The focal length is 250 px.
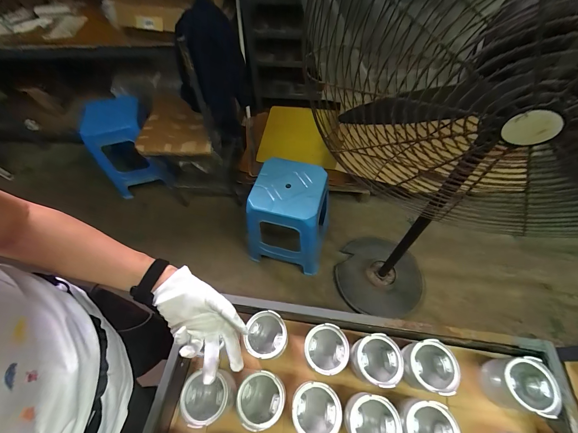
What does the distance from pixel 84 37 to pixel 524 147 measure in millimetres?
1719

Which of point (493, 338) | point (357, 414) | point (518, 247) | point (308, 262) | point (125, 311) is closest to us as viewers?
point (357, 414)

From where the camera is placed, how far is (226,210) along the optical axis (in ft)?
4.842

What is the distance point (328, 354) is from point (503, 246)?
1.325m

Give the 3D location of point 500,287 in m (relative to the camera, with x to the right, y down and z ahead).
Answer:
(1.004, 0.337, 1.210)

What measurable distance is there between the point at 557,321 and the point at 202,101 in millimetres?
1762

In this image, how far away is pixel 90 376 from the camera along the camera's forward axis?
306 millimetres

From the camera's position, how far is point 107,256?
0.375 m

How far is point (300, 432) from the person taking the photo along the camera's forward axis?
42.3 cm

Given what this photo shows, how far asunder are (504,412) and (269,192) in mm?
852

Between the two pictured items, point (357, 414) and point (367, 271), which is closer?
point (357, 414)

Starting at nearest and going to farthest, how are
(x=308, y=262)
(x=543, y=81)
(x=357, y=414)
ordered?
1. (x=543, y=81)
2. (x=357, y=414)
3. (x=308, y=262)

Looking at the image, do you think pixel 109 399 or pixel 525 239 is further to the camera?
pixel 525 239

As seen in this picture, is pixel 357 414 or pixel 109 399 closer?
pixel 109 399

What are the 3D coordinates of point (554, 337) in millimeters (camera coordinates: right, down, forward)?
(1153, 527, 1107)

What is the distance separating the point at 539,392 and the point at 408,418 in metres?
0.249

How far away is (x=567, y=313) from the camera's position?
45.78 inches

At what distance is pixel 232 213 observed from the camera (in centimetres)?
145.0

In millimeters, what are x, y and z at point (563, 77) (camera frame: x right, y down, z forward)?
(311, -157, 288)

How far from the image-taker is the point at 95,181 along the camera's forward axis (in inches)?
71.63

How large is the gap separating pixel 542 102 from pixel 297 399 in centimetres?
56.7

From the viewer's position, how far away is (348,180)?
4.553ft

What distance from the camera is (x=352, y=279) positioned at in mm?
1246
